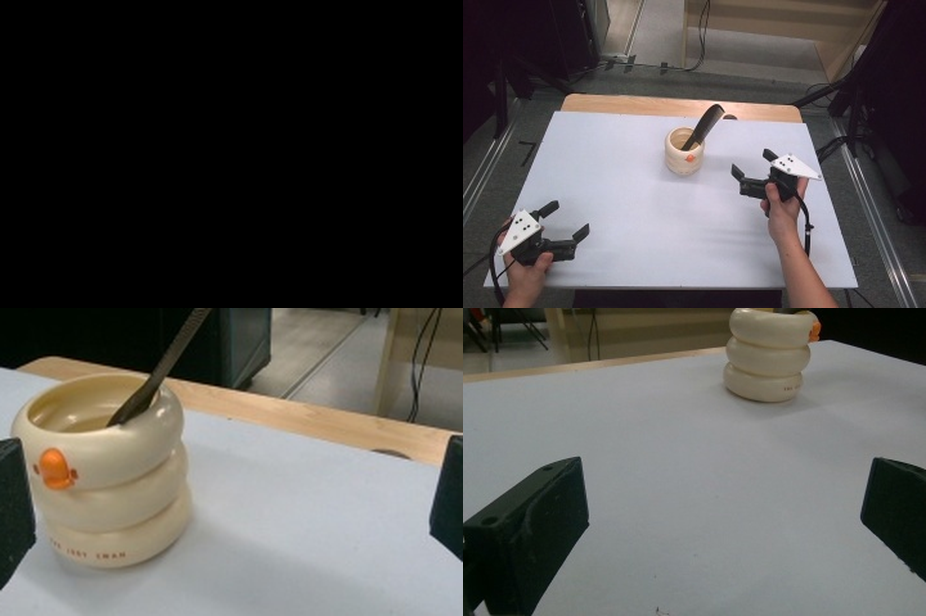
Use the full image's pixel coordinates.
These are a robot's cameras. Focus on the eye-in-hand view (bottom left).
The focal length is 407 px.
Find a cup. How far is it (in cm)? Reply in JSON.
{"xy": [107, 488], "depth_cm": 22.4}
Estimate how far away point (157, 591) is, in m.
0.246
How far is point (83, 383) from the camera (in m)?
0.273
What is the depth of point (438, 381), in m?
2.045
